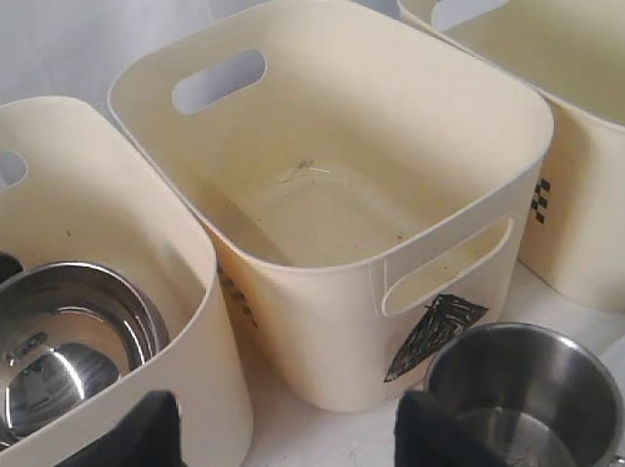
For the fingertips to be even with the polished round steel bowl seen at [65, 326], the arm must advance 20.1 centimeters.
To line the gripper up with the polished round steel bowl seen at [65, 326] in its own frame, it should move 11.8 centimeters to the left and 7.4 centimeters down.
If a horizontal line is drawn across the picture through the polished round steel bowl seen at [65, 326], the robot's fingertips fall below it.
